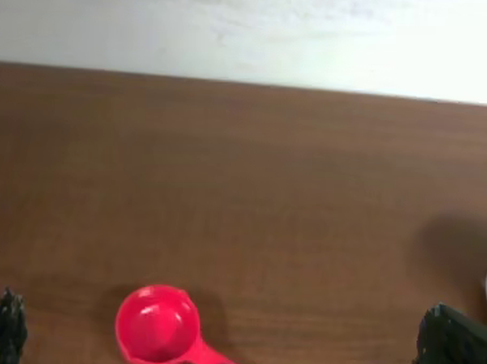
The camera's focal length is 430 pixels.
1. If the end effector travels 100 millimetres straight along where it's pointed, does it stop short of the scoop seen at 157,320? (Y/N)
Y
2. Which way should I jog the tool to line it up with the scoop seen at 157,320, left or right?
My answer: left.
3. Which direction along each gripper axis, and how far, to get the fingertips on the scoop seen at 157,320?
Move 54 millimetres to the left, 165 millimetres down and 167 millimetres forward.
